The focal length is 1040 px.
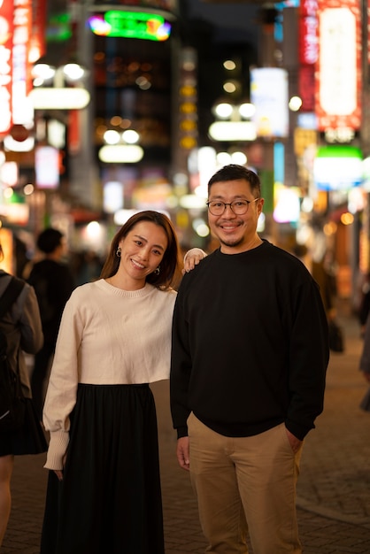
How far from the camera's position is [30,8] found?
15281 mm

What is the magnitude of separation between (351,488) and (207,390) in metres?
4.30

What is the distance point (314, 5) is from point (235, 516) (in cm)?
1571

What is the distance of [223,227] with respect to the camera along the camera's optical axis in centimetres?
493

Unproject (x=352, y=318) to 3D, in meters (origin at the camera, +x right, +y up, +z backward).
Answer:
(4.99, -1.22, -30.98)

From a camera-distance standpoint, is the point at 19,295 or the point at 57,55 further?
the point at 57,55

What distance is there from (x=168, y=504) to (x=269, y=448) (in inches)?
142

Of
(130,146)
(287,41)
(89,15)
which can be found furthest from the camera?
(130,146)

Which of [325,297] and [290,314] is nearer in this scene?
[290,314]

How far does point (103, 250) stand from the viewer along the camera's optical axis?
61281mm

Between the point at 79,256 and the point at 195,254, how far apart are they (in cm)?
2409

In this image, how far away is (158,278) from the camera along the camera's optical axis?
5.45m

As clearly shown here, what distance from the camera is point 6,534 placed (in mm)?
7293

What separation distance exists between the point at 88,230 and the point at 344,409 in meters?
38.9

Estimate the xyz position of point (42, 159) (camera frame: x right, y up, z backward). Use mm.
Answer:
(-4386, 3599, -31984)

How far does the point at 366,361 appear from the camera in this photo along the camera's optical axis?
8.14 m

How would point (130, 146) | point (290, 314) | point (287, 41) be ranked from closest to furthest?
point (290, 314) < point (287, 41) < point (130, 146)

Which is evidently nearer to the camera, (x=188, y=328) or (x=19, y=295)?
(x=188, y=328)

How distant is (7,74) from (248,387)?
11.5 m

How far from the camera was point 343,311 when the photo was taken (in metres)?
34.7

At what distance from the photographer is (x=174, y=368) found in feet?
16.7

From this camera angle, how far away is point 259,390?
15.7 feet

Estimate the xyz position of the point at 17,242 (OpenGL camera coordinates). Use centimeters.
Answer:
(-369, 75, -2292)
